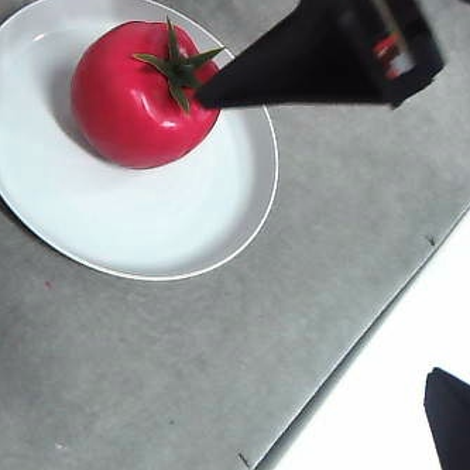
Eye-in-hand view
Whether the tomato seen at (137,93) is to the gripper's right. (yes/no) No.
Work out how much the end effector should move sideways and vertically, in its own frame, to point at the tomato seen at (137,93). Left 0.027 metres, then up 0.025 metres.
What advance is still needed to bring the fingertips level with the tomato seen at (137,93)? About 0.222 metres.
